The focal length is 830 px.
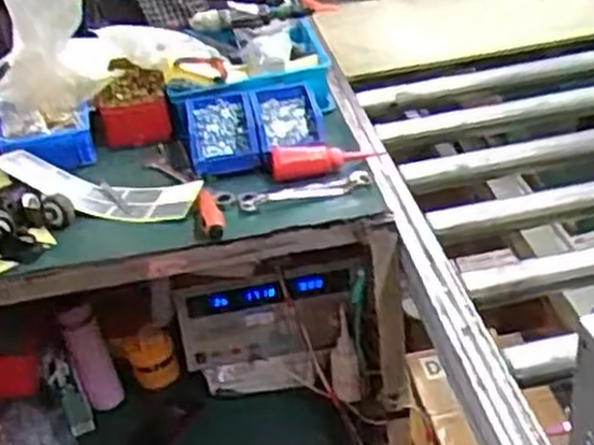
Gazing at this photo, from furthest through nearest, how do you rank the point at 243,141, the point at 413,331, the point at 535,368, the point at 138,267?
the point at 413,331
the point at 243,141
the point at 138,267
the point at 535,368

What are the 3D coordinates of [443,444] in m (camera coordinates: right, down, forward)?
(0.239, 0.361, 1.352)

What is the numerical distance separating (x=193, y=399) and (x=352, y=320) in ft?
1.043

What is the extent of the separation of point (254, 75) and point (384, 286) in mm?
398

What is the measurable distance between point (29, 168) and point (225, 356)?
450 millimetres

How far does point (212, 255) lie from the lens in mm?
1071

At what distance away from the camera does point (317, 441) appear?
1.417 metres

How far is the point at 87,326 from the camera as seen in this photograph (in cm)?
141.9

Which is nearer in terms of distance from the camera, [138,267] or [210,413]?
[138,267]

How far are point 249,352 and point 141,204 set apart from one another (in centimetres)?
36.0

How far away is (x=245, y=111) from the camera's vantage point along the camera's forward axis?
1.241 meters

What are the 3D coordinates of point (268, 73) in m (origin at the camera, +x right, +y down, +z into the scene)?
(-0.044, -0.230, 1.284)

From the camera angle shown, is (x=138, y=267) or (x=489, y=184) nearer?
(x=138, y=267)

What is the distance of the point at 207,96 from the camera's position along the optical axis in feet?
4.099

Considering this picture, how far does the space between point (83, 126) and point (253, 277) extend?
35.3 centimetres

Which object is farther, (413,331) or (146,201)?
(413,331)

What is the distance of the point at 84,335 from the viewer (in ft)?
4.677

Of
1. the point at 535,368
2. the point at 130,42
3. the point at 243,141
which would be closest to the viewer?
the point at 535,368

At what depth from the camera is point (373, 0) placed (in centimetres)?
174.7

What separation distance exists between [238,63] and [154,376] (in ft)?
1.763

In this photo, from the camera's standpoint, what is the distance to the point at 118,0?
1753 mm

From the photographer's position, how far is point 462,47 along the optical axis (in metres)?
1.677

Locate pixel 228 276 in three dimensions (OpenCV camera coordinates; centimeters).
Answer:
(-10.8, 8.5, 130.8)
